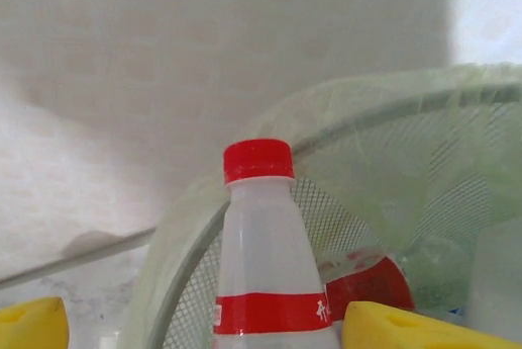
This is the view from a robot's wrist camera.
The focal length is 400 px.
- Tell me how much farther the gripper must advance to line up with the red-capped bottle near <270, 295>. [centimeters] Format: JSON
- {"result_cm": 4.0}
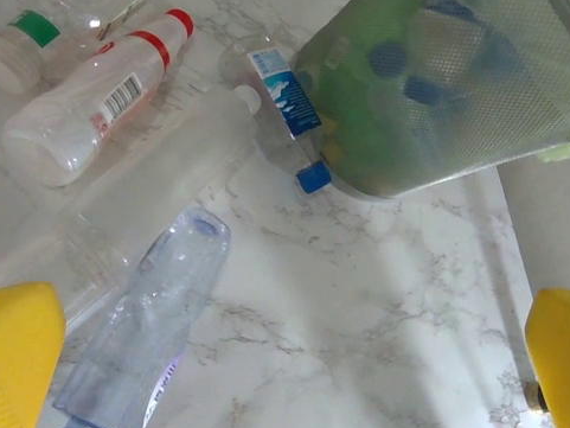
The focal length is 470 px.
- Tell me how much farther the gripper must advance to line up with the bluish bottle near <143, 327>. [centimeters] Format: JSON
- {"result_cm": 16.6}
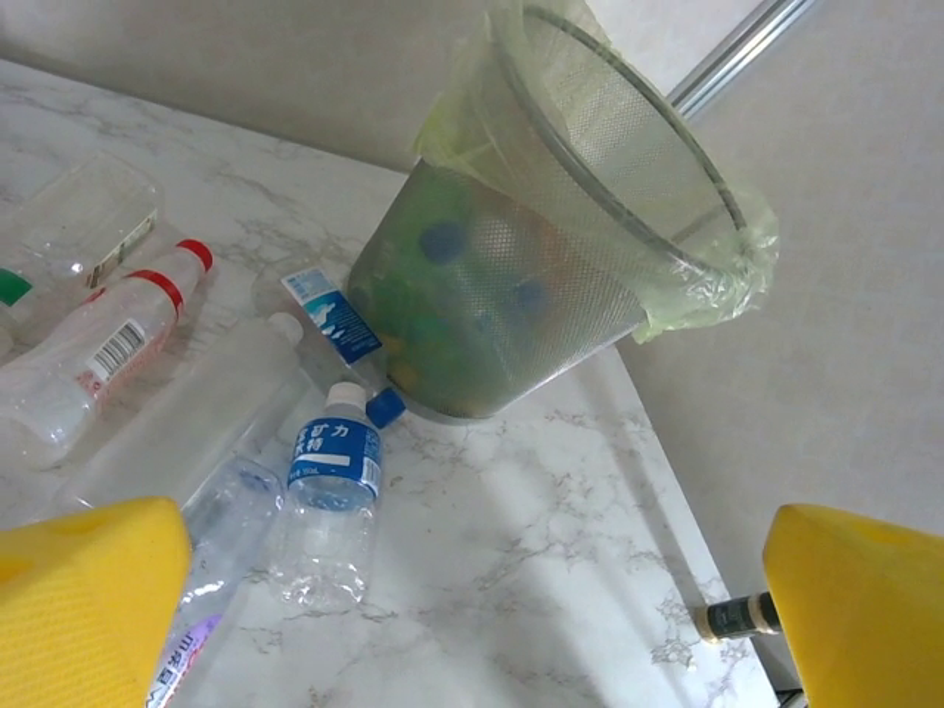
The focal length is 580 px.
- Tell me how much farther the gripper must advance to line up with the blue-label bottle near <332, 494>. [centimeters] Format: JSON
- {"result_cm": 21.7}
